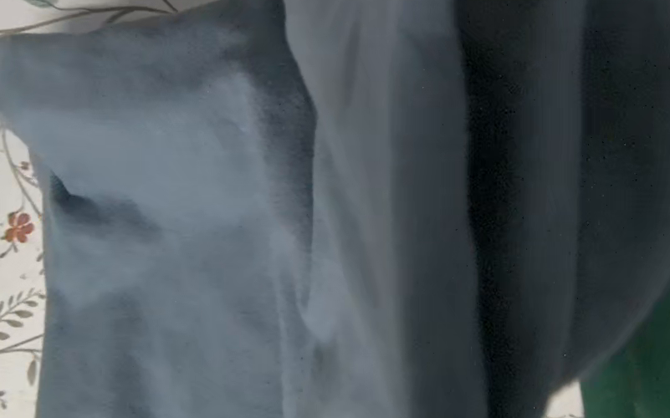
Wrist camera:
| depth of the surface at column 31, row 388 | 11.6 in |
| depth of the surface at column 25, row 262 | 11.5 in |
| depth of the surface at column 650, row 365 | 7.6 in |
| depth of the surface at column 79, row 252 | 9.4 in |
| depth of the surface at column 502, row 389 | 3.3 in |
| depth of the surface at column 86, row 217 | 9.2 in |
